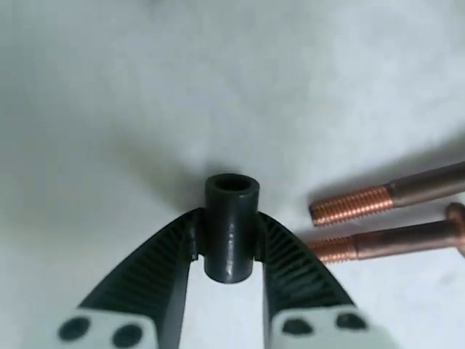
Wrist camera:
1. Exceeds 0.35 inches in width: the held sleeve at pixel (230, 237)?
Yes.
